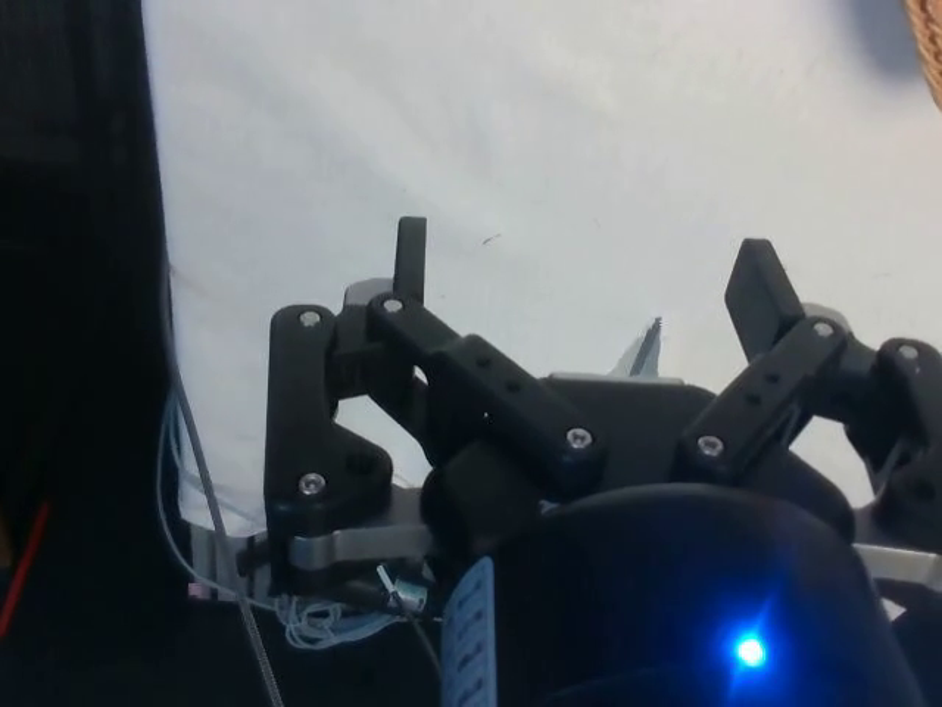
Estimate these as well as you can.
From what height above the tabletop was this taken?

52.8 centimeters

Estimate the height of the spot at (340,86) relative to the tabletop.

0.0 centimeters

